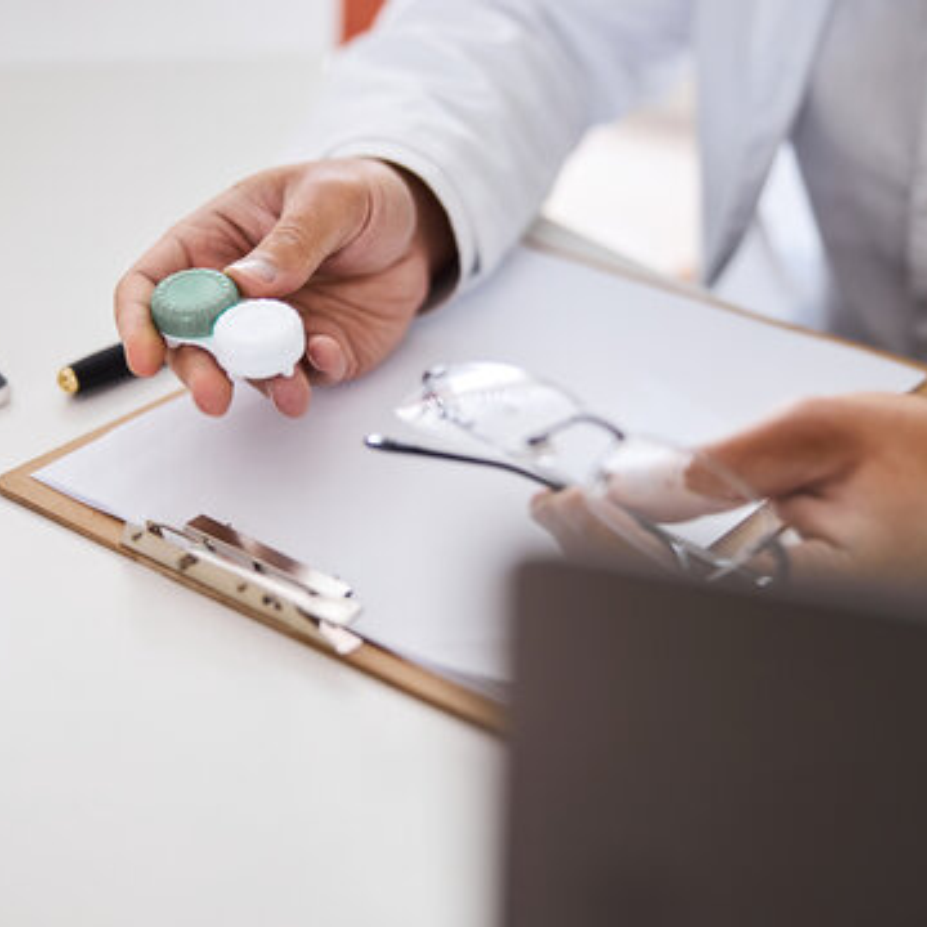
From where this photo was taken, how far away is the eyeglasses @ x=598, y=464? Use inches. Around 23.4in.
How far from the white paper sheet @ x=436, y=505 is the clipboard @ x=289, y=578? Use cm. Close to 7.2cm.
